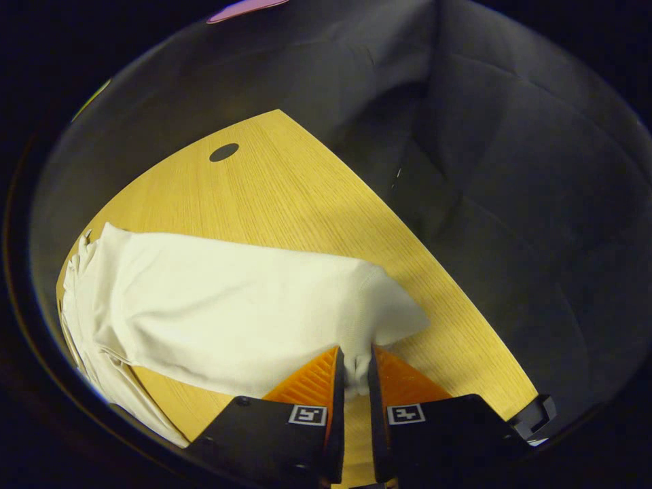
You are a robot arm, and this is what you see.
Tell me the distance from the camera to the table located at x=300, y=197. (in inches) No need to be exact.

approx. 9 inches

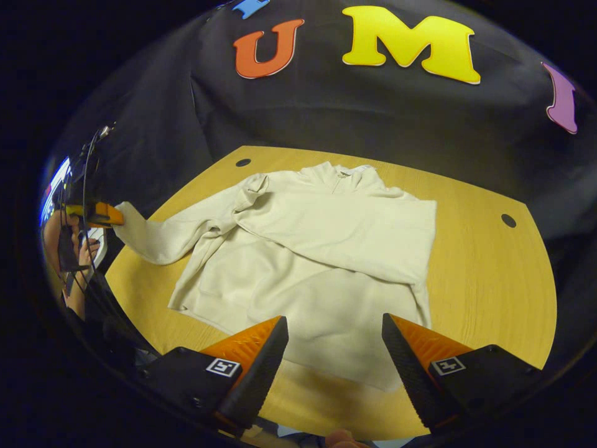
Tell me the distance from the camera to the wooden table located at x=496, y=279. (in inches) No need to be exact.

approx. 9 inches

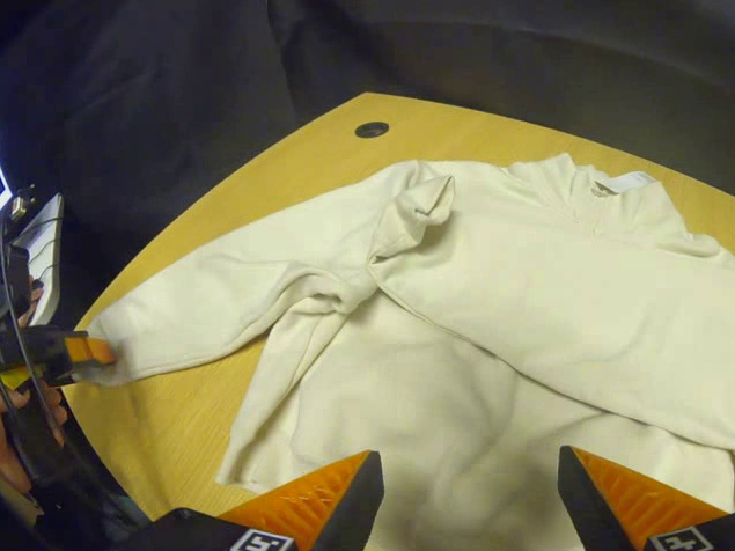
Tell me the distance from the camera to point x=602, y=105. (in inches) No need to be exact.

approx. 16 inches

